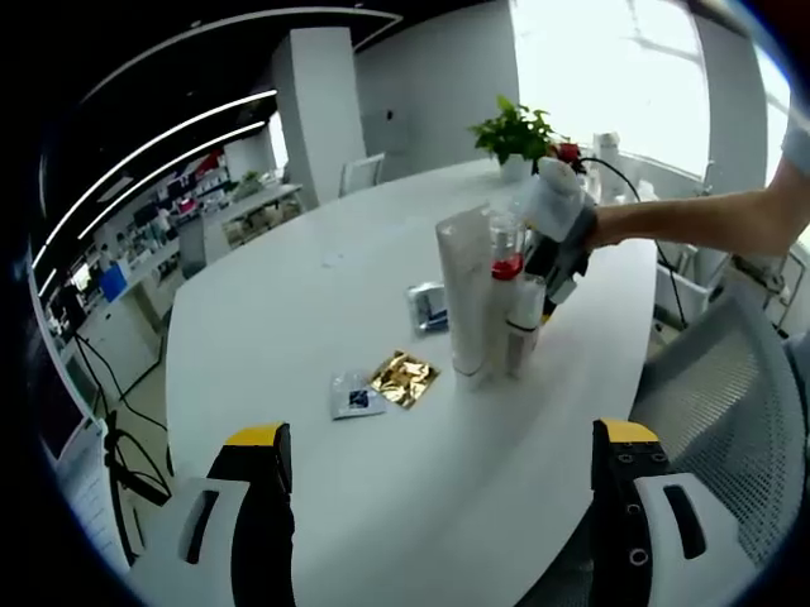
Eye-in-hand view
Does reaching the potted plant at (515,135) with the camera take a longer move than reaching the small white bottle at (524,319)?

Yes.

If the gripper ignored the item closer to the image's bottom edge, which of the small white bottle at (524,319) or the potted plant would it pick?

The potted plant.

